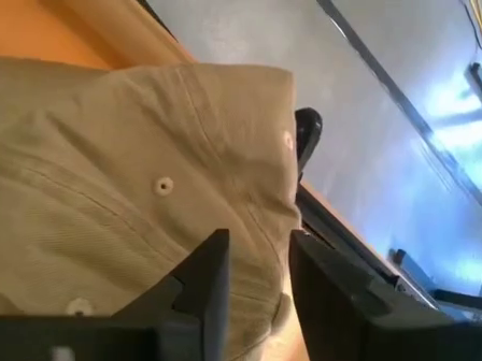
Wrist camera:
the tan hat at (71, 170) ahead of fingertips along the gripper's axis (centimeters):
4.7
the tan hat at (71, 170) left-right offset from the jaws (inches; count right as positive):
-3.1
